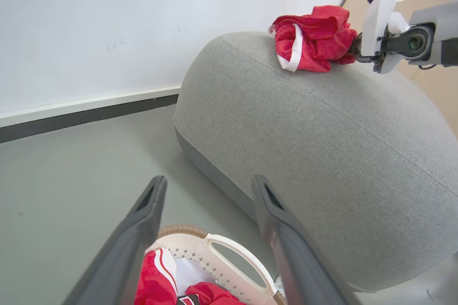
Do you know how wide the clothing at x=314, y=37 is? roughly 123 mm
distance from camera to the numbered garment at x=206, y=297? roughly 290 mm
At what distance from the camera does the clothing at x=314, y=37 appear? roughly 318 mm
